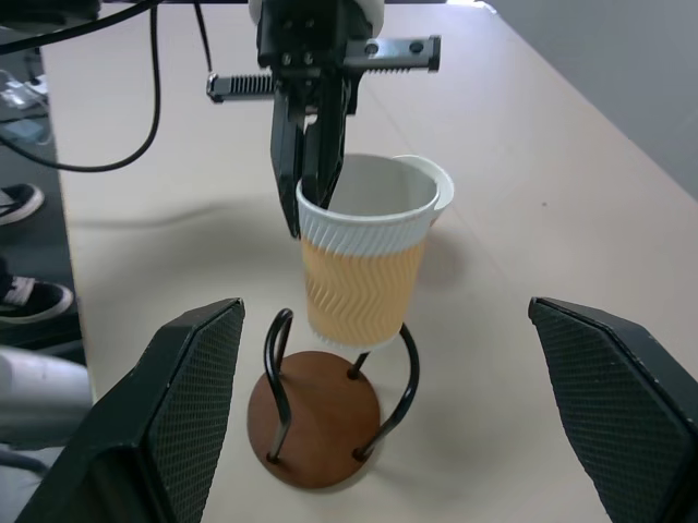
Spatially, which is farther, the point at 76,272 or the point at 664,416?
the point at 76,272

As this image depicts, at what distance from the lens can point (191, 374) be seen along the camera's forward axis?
0.071m

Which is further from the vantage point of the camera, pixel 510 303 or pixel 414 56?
pixel 510 303

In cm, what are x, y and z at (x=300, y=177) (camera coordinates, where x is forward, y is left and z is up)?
(20.4, 2.0, 4.1)

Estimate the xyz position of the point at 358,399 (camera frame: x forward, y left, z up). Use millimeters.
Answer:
(347, -12, -110)

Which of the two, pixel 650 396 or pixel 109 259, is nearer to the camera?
pixel 650 396

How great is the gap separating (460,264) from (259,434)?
26.3 cm

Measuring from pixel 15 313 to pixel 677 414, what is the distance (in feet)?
4.440

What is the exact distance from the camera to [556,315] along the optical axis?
3.60 inches

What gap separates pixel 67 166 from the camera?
0.427 m

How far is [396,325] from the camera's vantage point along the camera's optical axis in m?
0.234

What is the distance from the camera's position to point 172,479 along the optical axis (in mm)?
63

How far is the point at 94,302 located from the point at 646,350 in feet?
1.292

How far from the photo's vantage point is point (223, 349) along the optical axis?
8.8 centimetres

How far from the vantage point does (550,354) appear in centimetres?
9.6

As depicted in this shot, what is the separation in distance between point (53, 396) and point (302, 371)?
330 mm

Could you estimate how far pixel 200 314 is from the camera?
0.287 ft

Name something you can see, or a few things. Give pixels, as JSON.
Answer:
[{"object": "wire cup holder", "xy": [317, 420]}]
